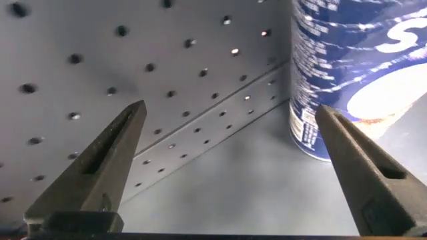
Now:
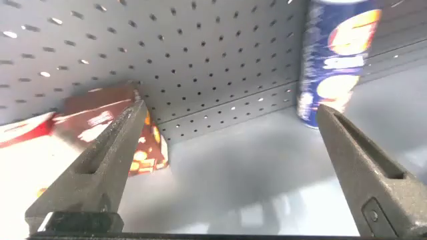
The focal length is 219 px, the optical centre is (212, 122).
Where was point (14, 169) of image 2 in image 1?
out of view
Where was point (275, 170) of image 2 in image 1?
out of view
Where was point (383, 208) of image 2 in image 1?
on the gripper
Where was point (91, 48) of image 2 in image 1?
out of view
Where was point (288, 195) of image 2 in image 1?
out of view
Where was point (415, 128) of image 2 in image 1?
out of view
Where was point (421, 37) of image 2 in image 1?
out of view
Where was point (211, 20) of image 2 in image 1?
out of view
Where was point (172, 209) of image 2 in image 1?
out of view
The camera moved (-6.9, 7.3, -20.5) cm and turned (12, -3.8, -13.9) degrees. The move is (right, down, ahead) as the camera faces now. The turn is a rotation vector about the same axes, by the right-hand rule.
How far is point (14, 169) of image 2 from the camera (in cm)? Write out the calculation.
Match in image 1: out of view, so can't triangulate
Estimated depth ≈ 27.9 cm
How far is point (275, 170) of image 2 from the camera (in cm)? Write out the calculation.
Match in image 1: out of view, so can't triangulate
Estimated depth ≈ 32.0 cm
